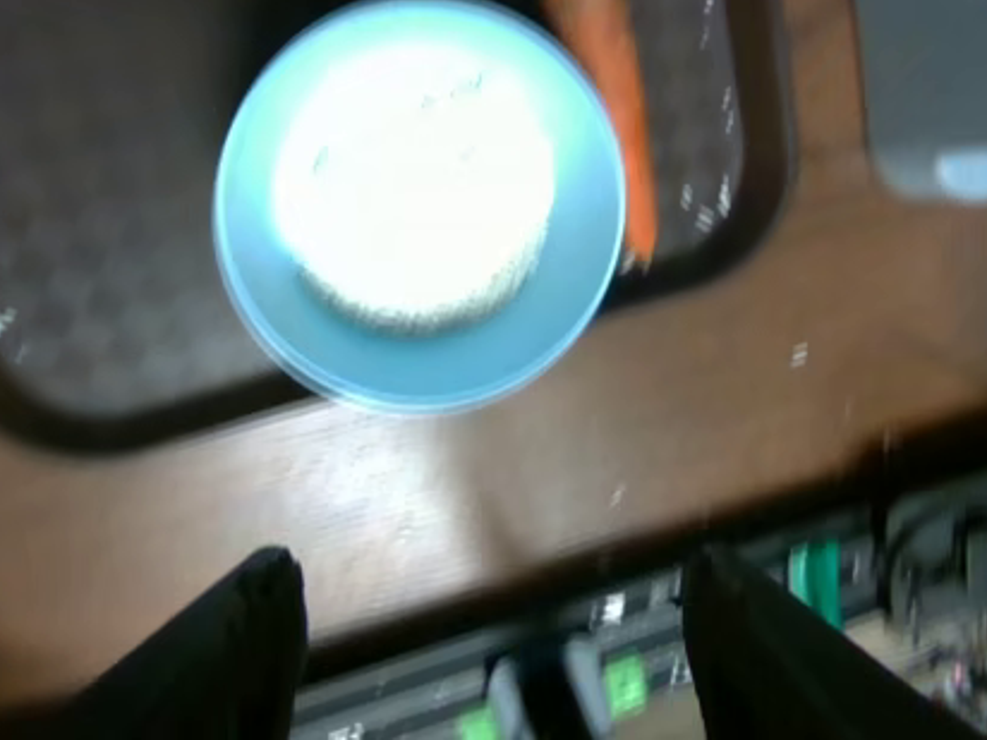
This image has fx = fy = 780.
Input: If the image is split into two equal columns numbered 0 and 1 from the left, which holds the black tray at pixel x=27, y=25, column 1 or column 0?
Output: Column 0.
Input: If one arm comes in from the left edge of the photo and another from the right, which arm is farther from the black tray at pixel x=27, y=25, right or left?
Output: Right.
